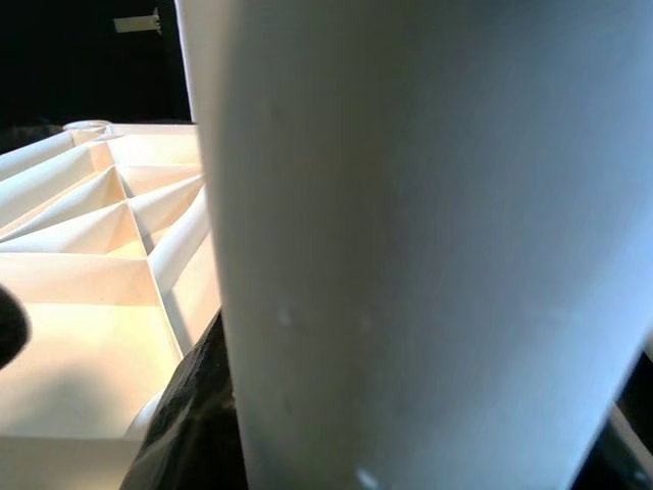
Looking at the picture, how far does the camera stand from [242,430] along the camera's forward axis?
2.51 inches

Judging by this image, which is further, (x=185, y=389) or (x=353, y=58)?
(x=185, y=389)

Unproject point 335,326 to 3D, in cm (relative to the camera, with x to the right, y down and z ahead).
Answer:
(0.1, 1.1, 5.3)

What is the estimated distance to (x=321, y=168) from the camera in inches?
1.84

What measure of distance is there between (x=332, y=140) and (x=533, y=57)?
0.022 m

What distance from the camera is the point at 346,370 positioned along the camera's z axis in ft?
0.183

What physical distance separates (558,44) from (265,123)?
32 millimetres

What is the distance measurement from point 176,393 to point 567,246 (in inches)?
2.33

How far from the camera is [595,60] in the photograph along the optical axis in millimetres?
41

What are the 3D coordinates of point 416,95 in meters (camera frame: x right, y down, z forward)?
(0.009, -0.015, 0.042)

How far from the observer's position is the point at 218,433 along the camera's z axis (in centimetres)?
6.2

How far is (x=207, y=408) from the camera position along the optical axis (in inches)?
2.45

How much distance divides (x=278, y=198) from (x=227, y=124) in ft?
0.039

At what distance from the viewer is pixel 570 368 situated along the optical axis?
0.181ft

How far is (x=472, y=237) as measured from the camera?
0.155ft

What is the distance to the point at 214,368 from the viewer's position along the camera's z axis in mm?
66

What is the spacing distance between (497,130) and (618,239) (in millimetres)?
22

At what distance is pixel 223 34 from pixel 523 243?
4.2 cm

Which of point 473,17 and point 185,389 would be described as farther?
point 185,389

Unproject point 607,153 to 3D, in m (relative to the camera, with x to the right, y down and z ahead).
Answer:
(0.031, -0.009, 0.045)
